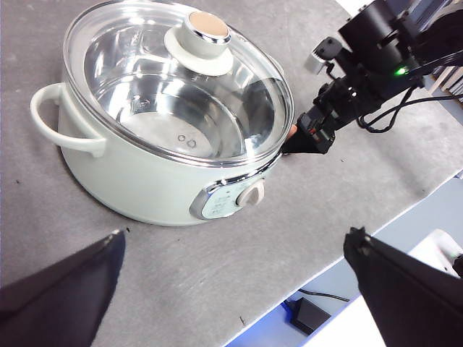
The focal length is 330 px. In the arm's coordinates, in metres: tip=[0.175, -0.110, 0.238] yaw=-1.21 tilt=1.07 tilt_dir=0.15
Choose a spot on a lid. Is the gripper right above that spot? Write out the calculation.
Lid: pixel (181, 87)
Going straight down, the gripper lands: below the picture
Gap right in the picture ~ -0.015 m
Gap up in the picture ~ 0.311 m
Picture right, in the arm's axes = (cos(yaw), sin(yaw)) = (cos(-1.21), sin(-1.21)) = (0.353, -0.936)
Picture up, in the arm's axes = (-sin(yaw), cos(yaw)) = (0.936, 0.353)
Move = gap right * picture right + gap up * picture up = -0.015 * (0.353, -0.936) + 0.311 * (0.936, 0.353) = (0.286, 0.124) m
Target = tip + move = (0.175, -0.110) + (0.286, 0.124) = (0.461, 0.014) m
Length of the move = sqrt(0.286**2 + 0.124**2) = 0.312 m
Lined up (within 0.02 m)? 0.312 >= 0.02, so no
